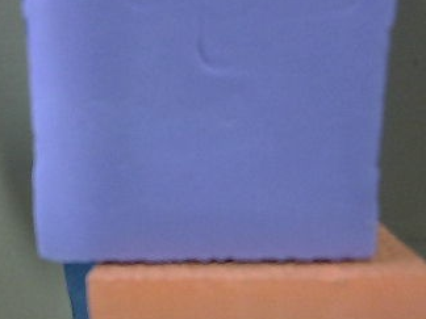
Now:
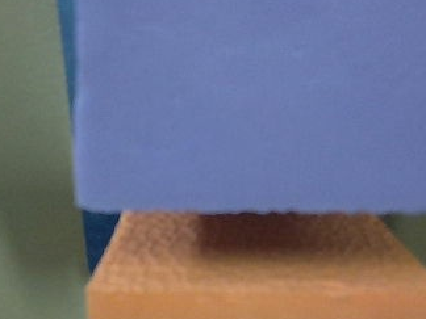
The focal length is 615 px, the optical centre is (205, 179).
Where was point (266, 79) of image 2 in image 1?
[201, 147]
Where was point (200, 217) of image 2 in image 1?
hidden
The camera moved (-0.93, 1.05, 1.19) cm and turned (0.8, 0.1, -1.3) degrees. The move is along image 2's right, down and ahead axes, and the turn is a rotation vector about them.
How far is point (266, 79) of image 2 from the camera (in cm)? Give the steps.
Same point in image 1: (201, 147)
Lens distortion: small
Corrected for the turn = (201, 147) rotated by (-0.8, -0.1, 1.3) degrees = (201, 156)
Disparity in y = 156 - 79 = 77 px
Pixels from centre = 156 - 179 = -23 px
Depth = (focal length * move down - pixels from centre * move ahead) / disparity = (615 * 1.05 - (-23) * 1.19) / 77 = (645.75 - (-27.37)) / 77 = 673.12 / 77 = 8.7 cm
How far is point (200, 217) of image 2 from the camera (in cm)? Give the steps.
Same point in image 1: hidden, so can't triangulate
Estimated depth: about 12.7 cm
